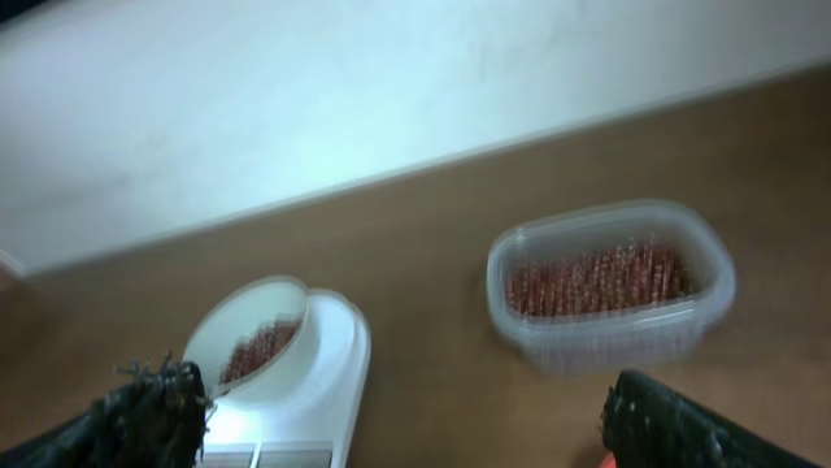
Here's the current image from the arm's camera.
Can you confirm the white scale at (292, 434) lies to the right of the end effector?
A) Yes
B) No

B) No

In the end effector frame, what up/down move lines me up with the white scale?
A) 22 cm up
B) 22 cm down

B) 22 cm down

How far ahead along the tool axis is the white scale from the TCP?
A) 17 cm
B) 133 cm
C) 67 cm
D) 34 cm

A) 17 cm

